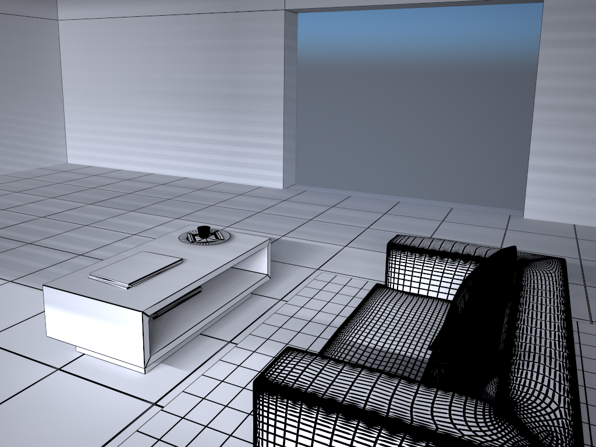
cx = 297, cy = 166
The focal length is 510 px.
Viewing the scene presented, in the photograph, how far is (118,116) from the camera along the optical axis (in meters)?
7.62

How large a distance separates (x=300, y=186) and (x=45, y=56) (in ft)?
14.4

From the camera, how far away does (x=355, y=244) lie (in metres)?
4.48

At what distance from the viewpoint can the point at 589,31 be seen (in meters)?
4.87

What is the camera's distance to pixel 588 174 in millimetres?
5062

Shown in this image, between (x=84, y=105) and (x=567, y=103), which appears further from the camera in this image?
(x=84, y=105)

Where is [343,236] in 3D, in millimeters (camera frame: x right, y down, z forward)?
(413, 637, 4697)

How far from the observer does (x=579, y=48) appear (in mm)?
4929

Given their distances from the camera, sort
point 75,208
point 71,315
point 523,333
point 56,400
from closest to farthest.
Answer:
point 523,333, point 56,400, point 71,315, point 75,208

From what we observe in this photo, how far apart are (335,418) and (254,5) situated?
567 centimetres

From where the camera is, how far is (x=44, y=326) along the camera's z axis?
9.69 ft

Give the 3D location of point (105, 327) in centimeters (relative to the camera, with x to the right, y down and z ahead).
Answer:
(-91, 76, 242)

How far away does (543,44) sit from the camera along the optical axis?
16.6 ft

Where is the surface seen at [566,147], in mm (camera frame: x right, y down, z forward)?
(2675, -188, 5109)

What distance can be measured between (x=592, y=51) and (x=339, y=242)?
3044mm

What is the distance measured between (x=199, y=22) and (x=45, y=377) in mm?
5189

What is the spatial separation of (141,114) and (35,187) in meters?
1.73

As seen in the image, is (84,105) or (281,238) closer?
(281,238)

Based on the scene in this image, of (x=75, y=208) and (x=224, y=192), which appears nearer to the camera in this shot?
(x=75, y=208)

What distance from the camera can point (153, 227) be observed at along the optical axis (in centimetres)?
486

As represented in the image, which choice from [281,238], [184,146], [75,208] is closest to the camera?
[281,238]

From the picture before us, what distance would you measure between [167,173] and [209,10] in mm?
2359

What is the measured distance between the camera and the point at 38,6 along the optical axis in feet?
24.7
